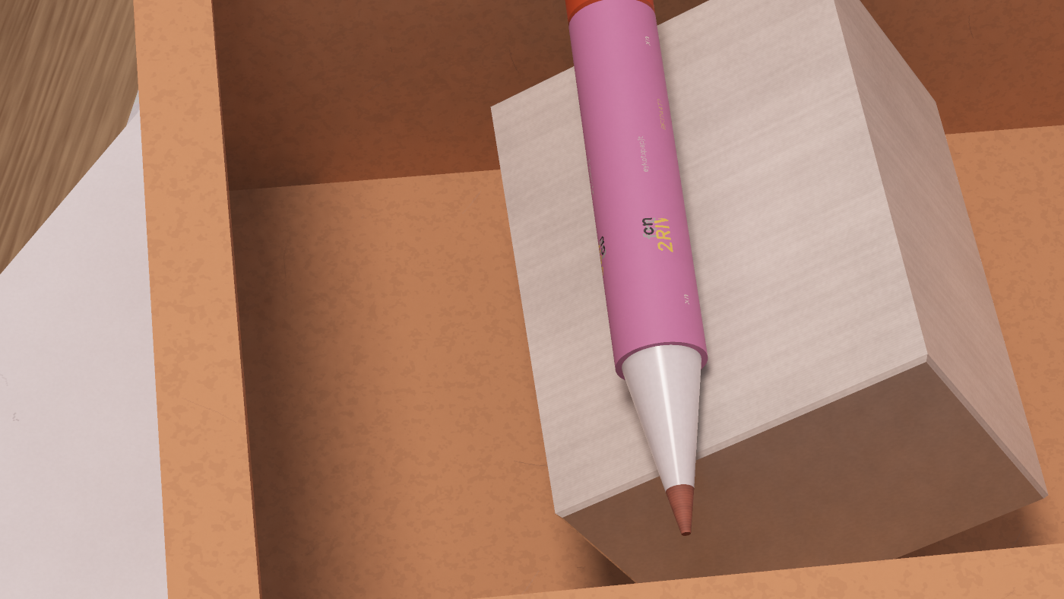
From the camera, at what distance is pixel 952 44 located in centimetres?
57.7

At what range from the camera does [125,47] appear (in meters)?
1.625

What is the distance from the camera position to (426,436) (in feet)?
1.797

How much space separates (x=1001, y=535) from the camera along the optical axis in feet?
1.764

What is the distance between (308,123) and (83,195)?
5.2 cm

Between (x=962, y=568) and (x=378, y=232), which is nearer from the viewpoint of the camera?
(x=962, y=568)

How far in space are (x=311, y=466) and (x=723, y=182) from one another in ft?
0.332

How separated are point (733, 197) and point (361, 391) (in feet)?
0.314

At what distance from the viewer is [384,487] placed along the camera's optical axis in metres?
0.540

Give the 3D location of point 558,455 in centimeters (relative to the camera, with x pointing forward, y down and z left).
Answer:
(48.9, 2.7, -0.5)

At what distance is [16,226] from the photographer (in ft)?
5.060

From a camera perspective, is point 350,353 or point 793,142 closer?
point 793,142

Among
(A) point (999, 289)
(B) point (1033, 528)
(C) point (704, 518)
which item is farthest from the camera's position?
(A) point (999, 289)

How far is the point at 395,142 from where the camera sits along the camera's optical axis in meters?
0.579

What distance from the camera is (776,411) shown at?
47.0 centimetres

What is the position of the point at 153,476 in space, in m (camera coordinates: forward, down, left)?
(0.544, 0.034, 0.072)

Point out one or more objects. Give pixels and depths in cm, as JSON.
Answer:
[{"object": "box", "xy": [796, 306], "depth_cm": 47.9}]

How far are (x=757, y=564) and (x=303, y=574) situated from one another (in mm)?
86
